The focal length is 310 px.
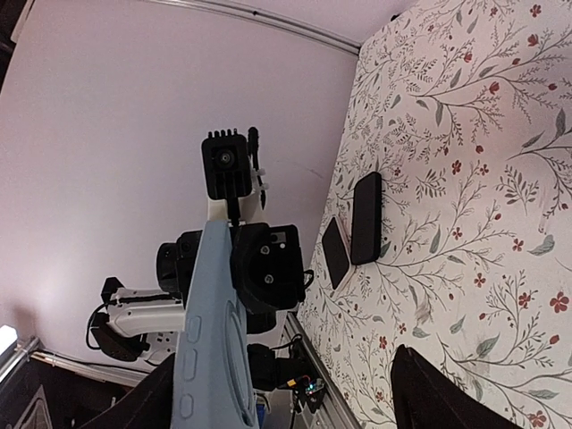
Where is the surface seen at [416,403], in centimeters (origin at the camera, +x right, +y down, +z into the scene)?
(3.8, 5.7, 7.3)

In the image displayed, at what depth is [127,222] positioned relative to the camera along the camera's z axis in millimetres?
668

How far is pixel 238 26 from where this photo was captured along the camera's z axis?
2.171 feet

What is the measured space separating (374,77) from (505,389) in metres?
0.582

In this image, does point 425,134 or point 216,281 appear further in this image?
point 425,134

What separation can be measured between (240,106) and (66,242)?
0.560m

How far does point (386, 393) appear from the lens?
0.338m

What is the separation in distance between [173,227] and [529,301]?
2.275 feet

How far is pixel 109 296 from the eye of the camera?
386 mm

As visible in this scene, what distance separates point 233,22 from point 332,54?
26.9cm

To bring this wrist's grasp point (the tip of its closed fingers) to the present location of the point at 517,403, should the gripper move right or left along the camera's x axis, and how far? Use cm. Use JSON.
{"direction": "right", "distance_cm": 19.1}

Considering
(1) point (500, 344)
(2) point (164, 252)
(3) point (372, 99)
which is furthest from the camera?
(3) point (372, 99)

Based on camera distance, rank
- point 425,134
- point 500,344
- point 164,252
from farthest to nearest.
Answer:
point 425,134, point 164,252, point 500,344

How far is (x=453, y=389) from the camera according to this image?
6.2 cm

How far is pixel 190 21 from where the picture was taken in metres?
0.632

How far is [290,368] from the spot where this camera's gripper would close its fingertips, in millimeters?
533

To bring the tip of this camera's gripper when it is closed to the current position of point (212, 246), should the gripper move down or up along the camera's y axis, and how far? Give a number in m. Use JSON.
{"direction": "up", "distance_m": 0.037}

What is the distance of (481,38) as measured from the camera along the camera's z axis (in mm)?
285

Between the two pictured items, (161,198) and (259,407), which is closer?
(161,198)

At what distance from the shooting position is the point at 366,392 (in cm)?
37.8

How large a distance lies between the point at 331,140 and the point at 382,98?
9.54 inches

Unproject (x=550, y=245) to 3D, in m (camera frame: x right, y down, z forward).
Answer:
(0.216, 0.026, 0.185)

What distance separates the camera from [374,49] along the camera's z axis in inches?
23.28

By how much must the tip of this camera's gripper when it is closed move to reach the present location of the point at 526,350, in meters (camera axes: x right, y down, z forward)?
(0.196, 0.061, 0.087)

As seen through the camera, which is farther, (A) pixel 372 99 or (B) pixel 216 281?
(A) pixel 372 99

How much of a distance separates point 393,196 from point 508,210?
0.209 meters

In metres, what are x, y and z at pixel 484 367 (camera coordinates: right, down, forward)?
(0.182, 0.142, 0.216)
